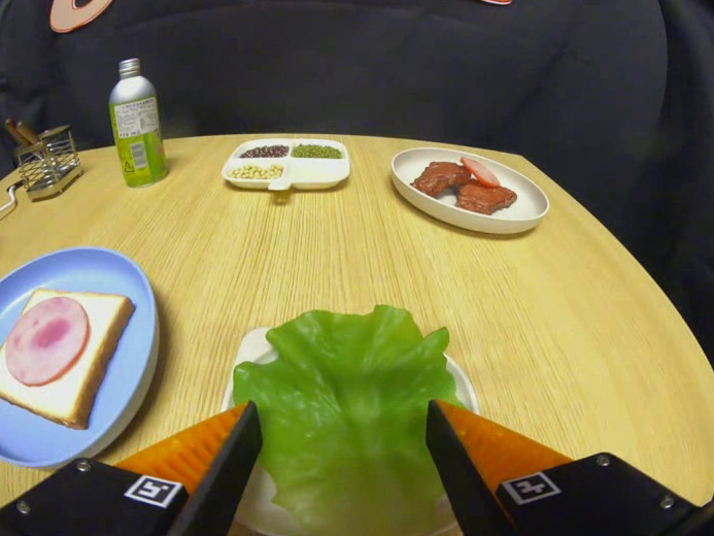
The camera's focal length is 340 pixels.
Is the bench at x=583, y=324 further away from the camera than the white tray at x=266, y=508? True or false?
True.
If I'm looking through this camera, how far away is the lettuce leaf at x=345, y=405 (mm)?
160 mm.
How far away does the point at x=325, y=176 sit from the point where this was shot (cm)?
39.0 cm.
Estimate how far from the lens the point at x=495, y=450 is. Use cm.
9.5 cm.
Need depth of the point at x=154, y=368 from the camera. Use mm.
162 mm.
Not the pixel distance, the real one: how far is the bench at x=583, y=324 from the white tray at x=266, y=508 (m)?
0.290 m.
